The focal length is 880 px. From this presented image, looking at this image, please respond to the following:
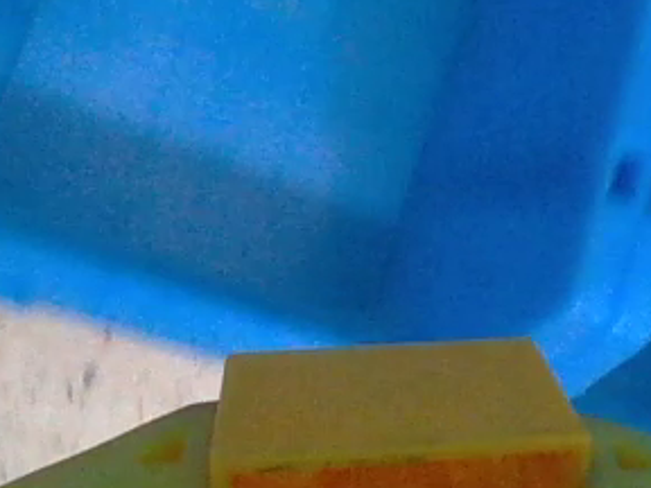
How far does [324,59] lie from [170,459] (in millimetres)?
210

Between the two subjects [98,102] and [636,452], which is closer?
[636,452]

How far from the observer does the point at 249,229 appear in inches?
10.70

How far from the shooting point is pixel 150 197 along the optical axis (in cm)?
26.4

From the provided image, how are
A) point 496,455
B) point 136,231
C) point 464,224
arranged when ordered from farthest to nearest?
point 136,231 → point 464,224 → point 496,455

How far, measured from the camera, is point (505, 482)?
2.91 inches

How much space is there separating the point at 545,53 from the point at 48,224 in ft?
0.48

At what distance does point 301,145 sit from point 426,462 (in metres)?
0.21

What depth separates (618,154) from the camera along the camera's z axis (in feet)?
0.60

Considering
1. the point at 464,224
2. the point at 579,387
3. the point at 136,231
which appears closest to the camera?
the point at 579,387

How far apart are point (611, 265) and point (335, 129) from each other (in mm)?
119

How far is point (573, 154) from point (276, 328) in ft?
0.27

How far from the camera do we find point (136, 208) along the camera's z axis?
0.26 metres

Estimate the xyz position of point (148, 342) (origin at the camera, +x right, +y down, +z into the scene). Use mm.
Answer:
(-52, 28, 267)

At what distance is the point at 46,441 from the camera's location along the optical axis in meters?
0.26

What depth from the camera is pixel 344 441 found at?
74 mm

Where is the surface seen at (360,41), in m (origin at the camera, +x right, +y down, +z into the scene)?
(0.011, -0.066, 0.281)

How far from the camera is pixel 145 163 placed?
26.3 cm

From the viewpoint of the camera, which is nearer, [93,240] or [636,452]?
[636,452]

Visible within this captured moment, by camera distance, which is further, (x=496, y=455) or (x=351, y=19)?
(x=351, y=19)

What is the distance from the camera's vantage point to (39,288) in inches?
8.17

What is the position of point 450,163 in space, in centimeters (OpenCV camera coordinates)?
(3.8, -2.4, 26.2)

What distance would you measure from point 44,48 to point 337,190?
0.10 m
